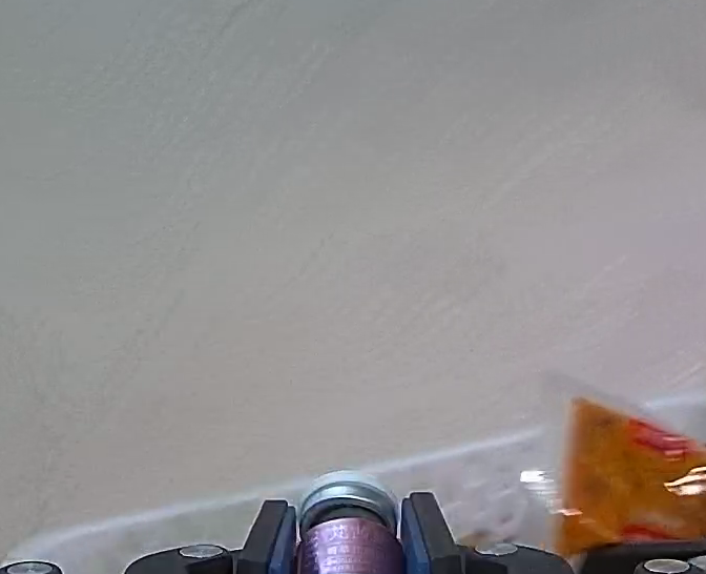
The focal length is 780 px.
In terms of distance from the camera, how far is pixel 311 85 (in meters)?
0.418

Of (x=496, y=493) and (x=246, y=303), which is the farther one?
(x=246, y=303)

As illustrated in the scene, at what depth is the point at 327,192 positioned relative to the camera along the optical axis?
0.418 metres

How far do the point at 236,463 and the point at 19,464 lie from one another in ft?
0.398

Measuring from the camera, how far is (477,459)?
30.9cm

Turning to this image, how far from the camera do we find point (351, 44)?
42.1 centimetres

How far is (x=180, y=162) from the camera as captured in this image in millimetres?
406

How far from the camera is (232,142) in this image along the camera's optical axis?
1.348ft

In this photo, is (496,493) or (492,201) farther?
(492,201)

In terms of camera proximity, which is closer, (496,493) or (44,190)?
(496,493)

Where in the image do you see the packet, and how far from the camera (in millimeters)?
(631, 474), 191 millimeters

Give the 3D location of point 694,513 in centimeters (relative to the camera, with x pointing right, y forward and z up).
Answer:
(8.9, 18.3, -5.8)

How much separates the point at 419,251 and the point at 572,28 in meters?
0.167

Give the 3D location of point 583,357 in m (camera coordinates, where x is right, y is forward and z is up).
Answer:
(0.133, 0.437, -0.040)

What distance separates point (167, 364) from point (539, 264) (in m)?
0.213

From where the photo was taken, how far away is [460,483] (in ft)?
1.010

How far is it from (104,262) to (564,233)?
0.256 meters

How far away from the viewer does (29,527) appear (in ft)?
1.294
